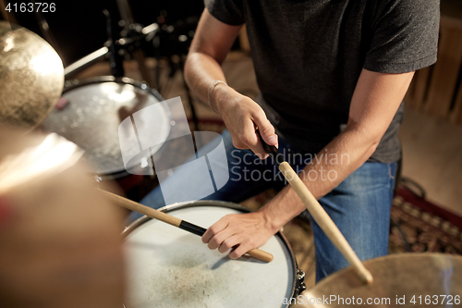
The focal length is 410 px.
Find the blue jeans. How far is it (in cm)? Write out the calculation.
Pixel: (340, 203)
Edges: (179, 167), (388, 219)
Apparent span = √((388 − 179)² + (219 − 167)²) = 215 px
Real span ≈ 51.3 cm
Distance from the camera = focal length × real span ÷ apparent span = 410 × 51.3 ÷ 215 = 97.8 cm
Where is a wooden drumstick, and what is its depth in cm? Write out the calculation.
Pixel: (175, 221)
Edges: (101, 190), (271, 260)
Apparent span = √((271 − 101)² + (260 − 190)²) = 184 px
Real span ≈ 36.4 cm
Distance from the camera = focal length × real span ÷ apparent span = 410 × 36.4 ÷ 184 = 81.1 cm
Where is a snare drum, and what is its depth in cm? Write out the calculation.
Pixel: (203, 267)
Edges: (126, 252), (301, 280)
Apparent span = √((301 − 126)² + (280 − 252)²) = 177 px
Real span ≈ 34.9 cm
Distance from the camera = focal length × real span ÷ apparent span = 410 × 34.9 ÷ 177 = 80.8 cm
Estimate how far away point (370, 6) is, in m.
0.824
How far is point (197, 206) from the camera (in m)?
0.931
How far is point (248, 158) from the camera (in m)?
1.088
